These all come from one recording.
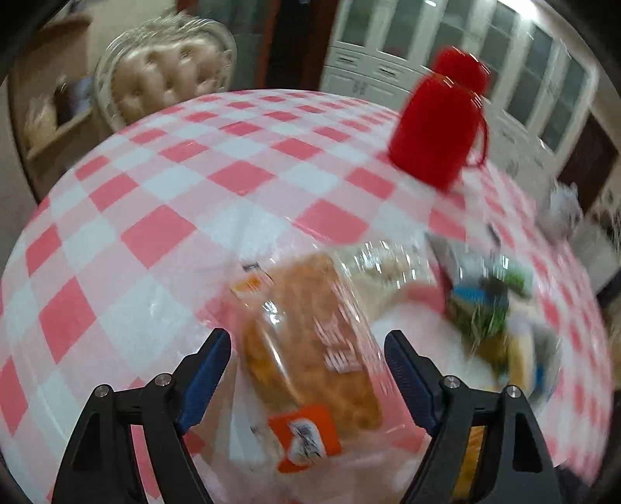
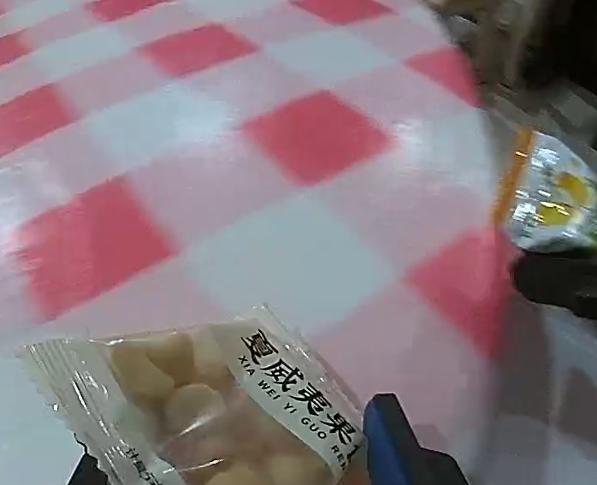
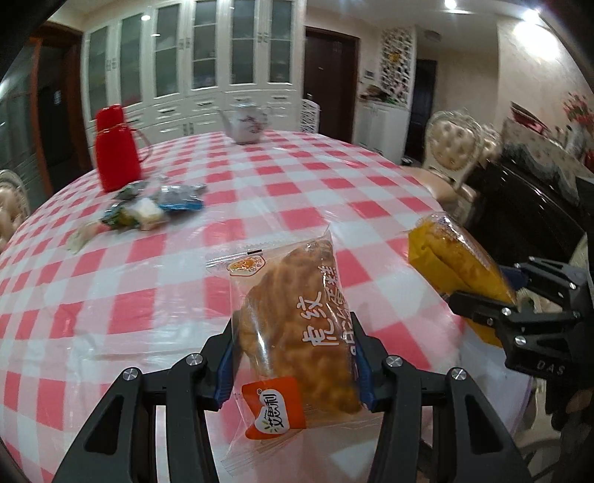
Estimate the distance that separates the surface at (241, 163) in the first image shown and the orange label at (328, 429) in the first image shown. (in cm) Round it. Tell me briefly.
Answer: Estimated: 27 cm.
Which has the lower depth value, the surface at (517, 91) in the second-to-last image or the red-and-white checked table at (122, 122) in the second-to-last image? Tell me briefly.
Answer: Pretty sure it's the red-and-white checked table at (122, 122) in the second-to-last image.
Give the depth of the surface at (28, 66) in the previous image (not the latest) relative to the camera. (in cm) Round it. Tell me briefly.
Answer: Maybe 29 cm.
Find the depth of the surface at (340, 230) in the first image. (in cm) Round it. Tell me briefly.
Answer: I'd estimate 21 cm.
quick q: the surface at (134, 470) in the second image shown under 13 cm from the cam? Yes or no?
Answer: Yes.
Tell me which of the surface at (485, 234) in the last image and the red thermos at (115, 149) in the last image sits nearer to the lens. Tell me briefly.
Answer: The red thermos at (115, 149) in the last image, I think.
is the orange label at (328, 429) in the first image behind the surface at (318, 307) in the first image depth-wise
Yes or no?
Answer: No.
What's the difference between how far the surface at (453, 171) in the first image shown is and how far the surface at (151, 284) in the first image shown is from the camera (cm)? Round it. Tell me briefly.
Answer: by 16 cm
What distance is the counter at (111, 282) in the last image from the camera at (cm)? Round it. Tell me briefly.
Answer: The counter at (111, 282) in the last image sits about 22 cm away.
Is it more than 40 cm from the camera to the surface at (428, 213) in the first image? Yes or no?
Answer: No.
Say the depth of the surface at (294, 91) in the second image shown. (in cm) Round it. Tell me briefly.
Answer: Around 26 cm.
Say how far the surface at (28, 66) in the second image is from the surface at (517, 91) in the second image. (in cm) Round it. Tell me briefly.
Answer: It's about 179 cm.
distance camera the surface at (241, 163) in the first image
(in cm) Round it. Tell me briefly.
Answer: Roughly 26 cm.
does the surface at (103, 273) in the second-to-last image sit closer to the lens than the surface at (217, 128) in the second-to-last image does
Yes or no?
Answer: Yes.
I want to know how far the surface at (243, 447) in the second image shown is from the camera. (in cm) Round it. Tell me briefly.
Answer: Somewhere near 10 cm.
